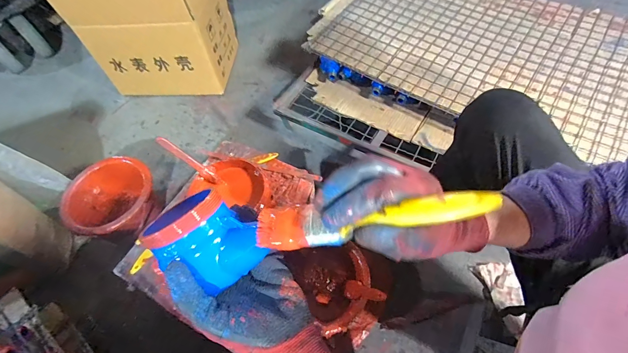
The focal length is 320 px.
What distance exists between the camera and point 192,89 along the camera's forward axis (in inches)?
47.59

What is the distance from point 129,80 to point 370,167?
122.0 cm

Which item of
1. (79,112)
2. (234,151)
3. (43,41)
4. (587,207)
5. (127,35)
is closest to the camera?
(587,207)

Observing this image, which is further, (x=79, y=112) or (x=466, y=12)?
(x=79, y=112)

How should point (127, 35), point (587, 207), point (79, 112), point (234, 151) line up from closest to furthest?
1. point (587, 207)
2. point (234, 151)
3. point (127, 35)
4. point (79, 112)

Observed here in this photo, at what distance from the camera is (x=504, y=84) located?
0.901 meters

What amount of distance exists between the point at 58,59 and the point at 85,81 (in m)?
0.215

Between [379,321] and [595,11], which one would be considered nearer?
[379,321]

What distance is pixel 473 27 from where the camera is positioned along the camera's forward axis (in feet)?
3.409

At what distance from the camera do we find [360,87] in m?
1.051

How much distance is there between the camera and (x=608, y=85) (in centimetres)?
86.4

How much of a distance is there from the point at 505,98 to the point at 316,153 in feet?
2.025

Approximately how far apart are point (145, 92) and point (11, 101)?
0.643 metres

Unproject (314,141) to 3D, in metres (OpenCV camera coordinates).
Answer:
(0.001, -0.117, 1.061)

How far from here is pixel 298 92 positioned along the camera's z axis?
1017mm

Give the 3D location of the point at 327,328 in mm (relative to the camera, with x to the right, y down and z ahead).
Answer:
(28, 322, 676)

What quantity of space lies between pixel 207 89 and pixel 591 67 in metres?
1.226

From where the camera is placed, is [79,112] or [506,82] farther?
[79,112]

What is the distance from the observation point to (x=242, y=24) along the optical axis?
1.457 m

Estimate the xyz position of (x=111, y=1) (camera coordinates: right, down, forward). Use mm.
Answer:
(-581, -504, 919)

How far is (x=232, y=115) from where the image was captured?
1.168 meters

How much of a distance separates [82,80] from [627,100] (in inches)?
73.34

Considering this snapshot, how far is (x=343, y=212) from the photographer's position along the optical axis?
0.229 m
